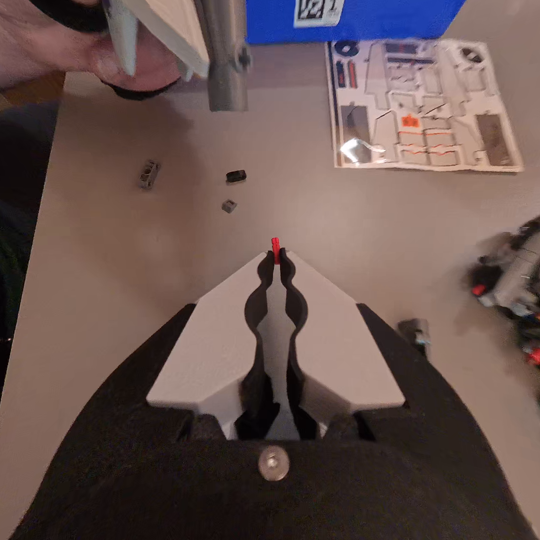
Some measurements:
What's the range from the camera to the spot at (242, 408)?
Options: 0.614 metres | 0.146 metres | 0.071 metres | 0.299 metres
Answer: 0.071 metres
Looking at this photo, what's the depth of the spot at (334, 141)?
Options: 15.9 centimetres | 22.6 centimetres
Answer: 22.6 centimetres
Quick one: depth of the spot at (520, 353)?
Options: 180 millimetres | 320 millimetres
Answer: 180 millimetres
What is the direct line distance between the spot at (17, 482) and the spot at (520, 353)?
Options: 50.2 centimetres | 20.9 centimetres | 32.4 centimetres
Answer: 32.4 centimetres
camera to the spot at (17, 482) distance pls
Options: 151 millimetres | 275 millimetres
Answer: 151 millimetres
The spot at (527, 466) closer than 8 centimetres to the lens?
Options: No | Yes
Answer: No
